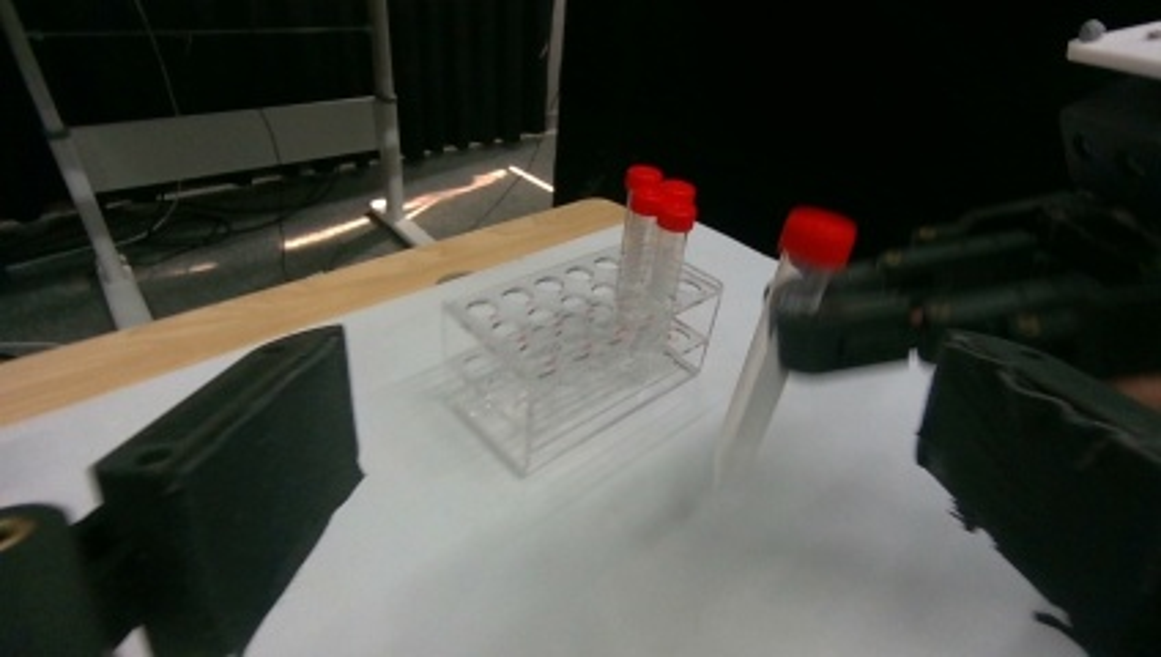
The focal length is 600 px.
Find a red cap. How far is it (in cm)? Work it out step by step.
Location: (817, 239)
Opposite edges: (809, 264), (826, 212)
Size in pixels = √((826 - 809)² + (264 - 212)²) = 55 px
Physical size ≈ 1.8 cm
Depth = focal length · physical size / size in pixels = 600 · 1.8 / 55 = 19.6 cm
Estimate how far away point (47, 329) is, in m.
1.333
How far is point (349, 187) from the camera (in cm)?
206.8
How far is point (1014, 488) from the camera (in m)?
0.073
